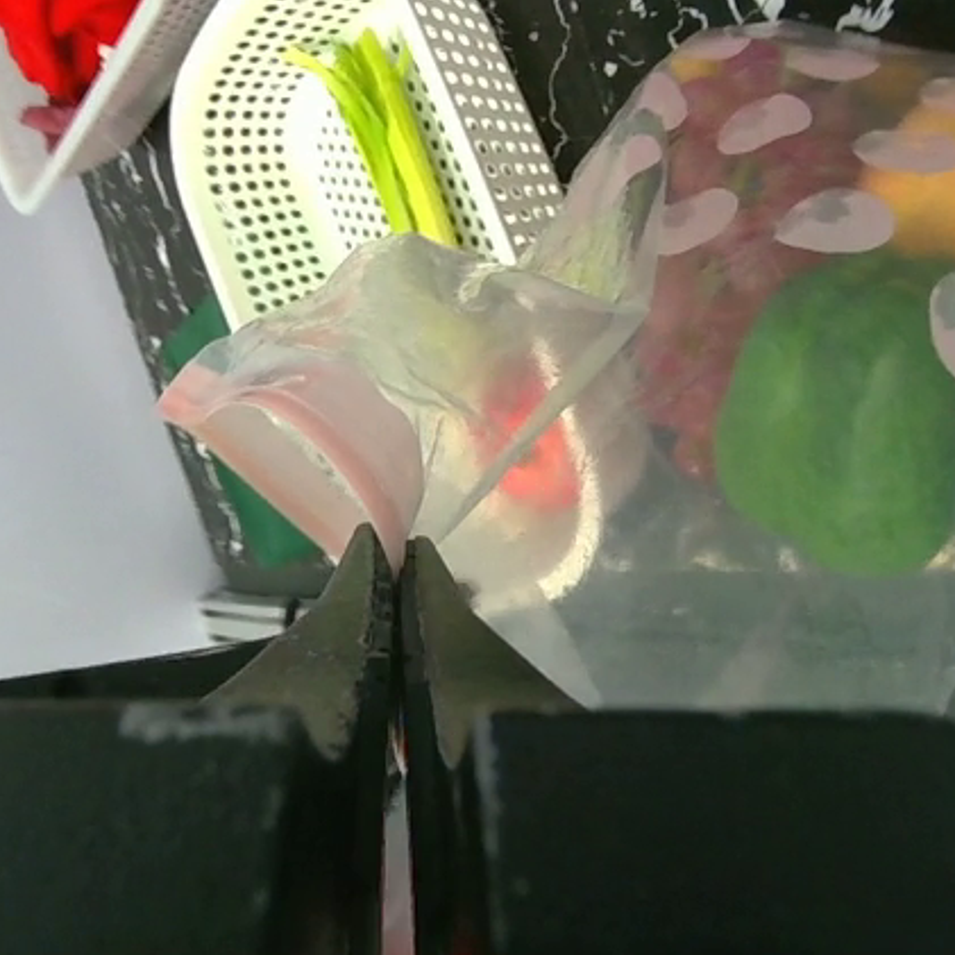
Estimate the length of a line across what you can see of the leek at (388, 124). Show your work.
Real size: about 13.6 cm
Edge pixels: (339, 44), (460, 239)
Size in pixels = sqrt((460 - 339)^2 + (239 - 44)^2) = 229 px
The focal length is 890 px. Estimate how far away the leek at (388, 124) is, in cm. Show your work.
Depth = focal length * real size / size in pixels = 890 * 13.6 / 229 = 52.9 cm
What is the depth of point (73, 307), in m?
0.911
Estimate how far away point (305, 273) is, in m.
0.596
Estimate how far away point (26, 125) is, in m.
0.745
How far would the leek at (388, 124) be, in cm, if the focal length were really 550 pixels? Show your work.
Depth = focal length * real size / size in pixels = 550 * 13.6 / 229 = 32.7 cm
